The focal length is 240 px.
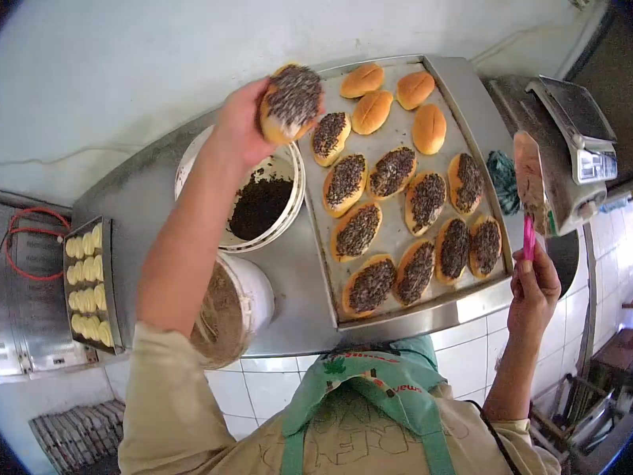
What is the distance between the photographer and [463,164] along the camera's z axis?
422 mm

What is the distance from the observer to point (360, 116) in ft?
1.573

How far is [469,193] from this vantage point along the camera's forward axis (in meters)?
0.415

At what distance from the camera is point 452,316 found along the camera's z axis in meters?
0.443

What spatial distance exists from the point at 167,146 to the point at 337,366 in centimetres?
76.2

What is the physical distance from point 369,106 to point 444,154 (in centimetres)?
20.1

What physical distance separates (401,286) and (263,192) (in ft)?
1.142

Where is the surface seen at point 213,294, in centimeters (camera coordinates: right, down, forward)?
(-24.1, 13.3, 52.1)

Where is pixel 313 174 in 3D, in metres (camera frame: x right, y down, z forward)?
(-0.007, -0.136, 0.519)

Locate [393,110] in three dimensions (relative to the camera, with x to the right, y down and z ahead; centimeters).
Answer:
(18.3, -30.0, 49.9)

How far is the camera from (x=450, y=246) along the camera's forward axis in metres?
0.413

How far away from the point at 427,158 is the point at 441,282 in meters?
0.267

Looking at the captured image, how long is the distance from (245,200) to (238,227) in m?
0.060

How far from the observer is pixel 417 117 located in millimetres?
461

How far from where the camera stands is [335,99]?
0.537 metres

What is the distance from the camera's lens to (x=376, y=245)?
47.7 cm

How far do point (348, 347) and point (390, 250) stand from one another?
21.8cm

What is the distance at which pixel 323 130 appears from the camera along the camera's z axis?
482mm
